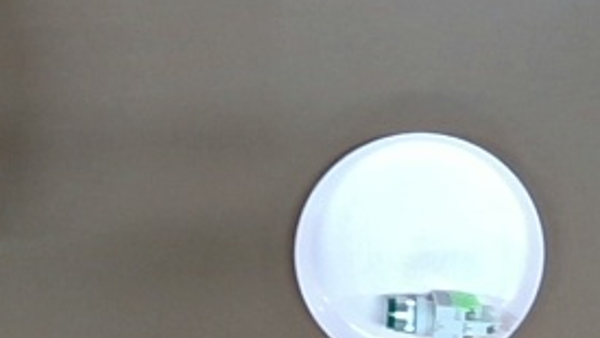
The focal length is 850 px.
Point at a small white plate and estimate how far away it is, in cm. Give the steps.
Location: (417, 212)
Edge pixels: (295, 252), (542, 252)
Apparent size = 542 - 295 = 247 px
Physical size: about 18.3 cm
Depth = focal length * physical size / apparent size = 850 * 18.3 / 247 = 63.0 cm
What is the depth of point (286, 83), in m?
0.63
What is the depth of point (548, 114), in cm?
62.6
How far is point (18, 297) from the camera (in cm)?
65.7
